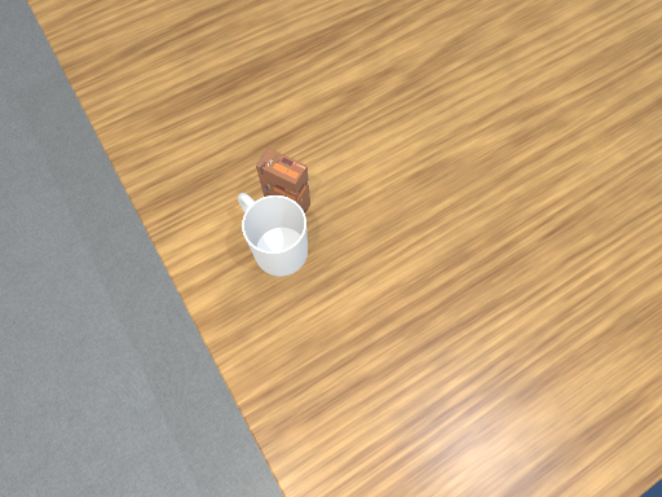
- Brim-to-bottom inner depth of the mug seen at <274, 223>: 7.7 cm
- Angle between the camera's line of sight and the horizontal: 68 deg
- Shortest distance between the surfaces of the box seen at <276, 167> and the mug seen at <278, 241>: 1.1 cm
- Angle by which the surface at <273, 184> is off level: 90 deg
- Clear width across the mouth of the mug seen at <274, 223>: 6.6 cm
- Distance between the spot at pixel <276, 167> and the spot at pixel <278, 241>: 10.6 cm
